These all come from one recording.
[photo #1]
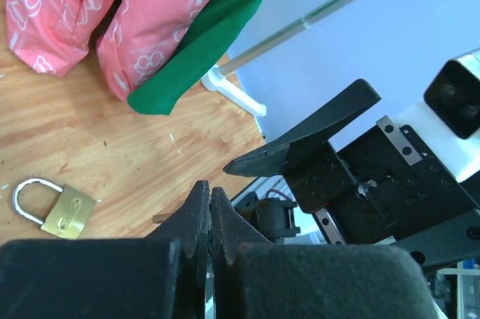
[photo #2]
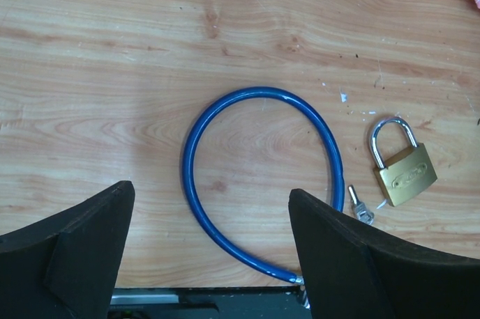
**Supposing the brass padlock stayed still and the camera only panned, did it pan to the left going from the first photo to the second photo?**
yes

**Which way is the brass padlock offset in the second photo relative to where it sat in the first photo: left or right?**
right

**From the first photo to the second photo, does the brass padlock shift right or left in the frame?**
right

